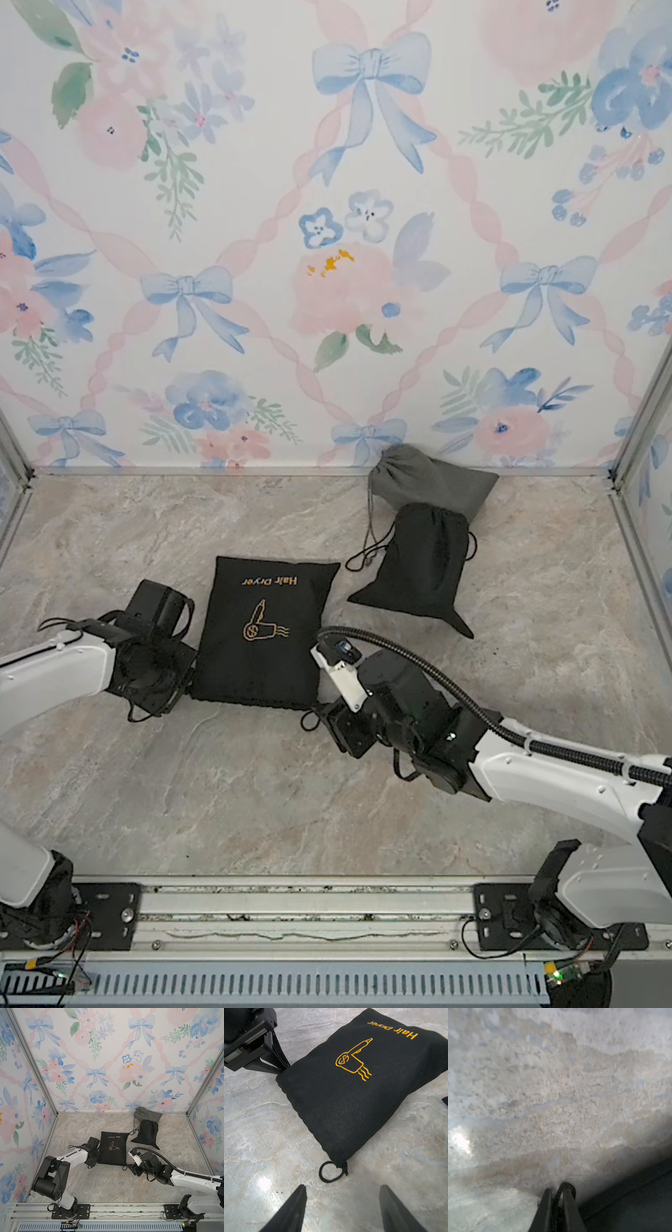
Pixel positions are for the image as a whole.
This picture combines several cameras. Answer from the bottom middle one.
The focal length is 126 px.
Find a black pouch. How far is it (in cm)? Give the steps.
Location: (357, 1085)
Edge pixels: (308, 1128), (415, 1026)
Size in pixels = √((415 - 308)² + (1128 - 1026)²) = 148 px
Real size ≈ 21.2 cm
Depth = focal length × real size / size in pixels = 126 × 21.2 / 148 = 18.0 cm
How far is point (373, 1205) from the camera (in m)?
0.172
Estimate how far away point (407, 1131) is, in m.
0.215
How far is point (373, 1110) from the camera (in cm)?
16.7
